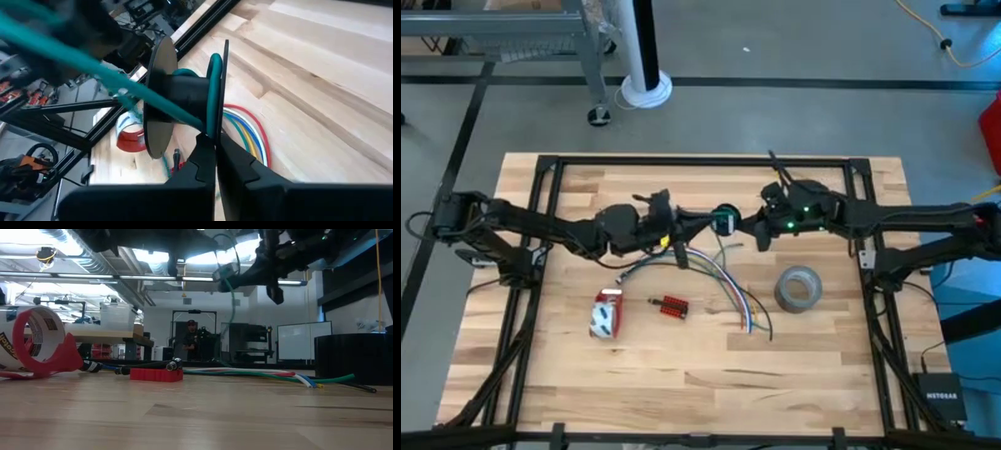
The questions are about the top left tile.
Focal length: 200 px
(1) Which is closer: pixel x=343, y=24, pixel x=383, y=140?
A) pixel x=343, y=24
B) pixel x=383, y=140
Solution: B
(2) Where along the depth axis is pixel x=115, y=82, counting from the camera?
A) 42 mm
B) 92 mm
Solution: B
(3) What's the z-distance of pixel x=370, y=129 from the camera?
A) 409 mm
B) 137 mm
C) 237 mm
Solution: C
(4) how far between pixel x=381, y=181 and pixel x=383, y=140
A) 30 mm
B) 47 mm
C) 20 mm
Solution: B
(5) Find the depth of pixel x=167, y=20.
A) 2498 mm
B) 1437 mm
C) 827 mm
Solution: A
